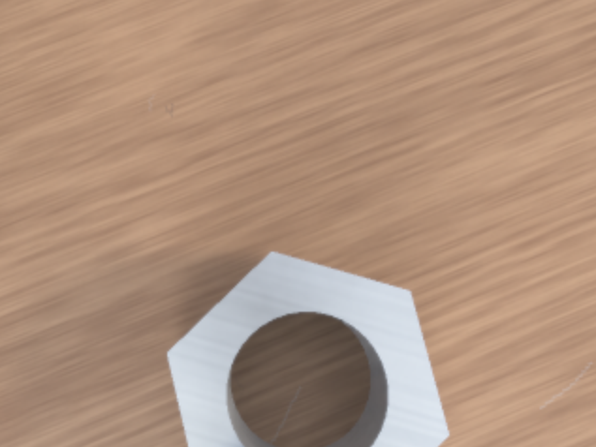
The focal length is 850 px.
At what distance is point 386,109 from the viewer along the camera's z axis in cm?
15.6

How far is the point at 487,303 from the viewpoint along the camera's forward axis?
0.507ft

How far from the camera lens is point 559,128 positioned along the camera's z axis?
0.516 feet

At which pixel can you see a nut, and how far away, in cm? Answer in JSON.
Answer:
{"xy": [393, 395], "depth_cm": 13.2}

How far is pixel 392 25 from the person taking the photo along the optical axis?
0.16 metres

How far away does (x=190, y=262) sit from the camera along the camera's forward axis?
15.2cm

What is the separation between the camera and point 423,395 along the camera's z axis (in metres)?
0.13

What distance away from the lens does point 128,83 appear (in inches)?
6.06
